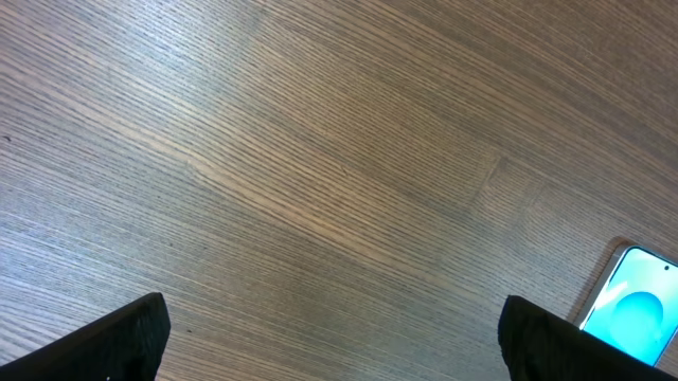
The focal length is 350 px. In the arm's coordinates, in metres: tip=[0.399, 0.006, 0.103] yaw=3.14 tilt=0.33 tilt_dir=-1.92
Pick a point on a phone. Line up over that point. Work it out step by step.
Phone: at (627, 316)
Spot straight below the gripper: (316, 219)
Error right in the image ~ 0.217 m
Error up in the image ~ -0.073 m
Image right, in the arm's axes = (cos(yaw), sin(yaw)) = (cos(3.14), sin(3.14)) = (-1.000, 0.002)
Image up, in the arm's axes = (-sin(yaw), cos(yaw)) = (-0.002, -1.000)
Move = error right * image right + error up * image up = 0.217 * (-1.000, 0.002) + (-0.073) * (-0.002, -1.000) = (-0.217, 0.073) m
Target = tip + move = (0.399, 0.006) + (-0.217, 0.073) = (0.182, 0.079) m
Distance to move = sqrt((-0.217)**2 + 0.073**2) = 0.229 m
Already lined up (within 0.02 m)? 0.229 >= 0.02, so no
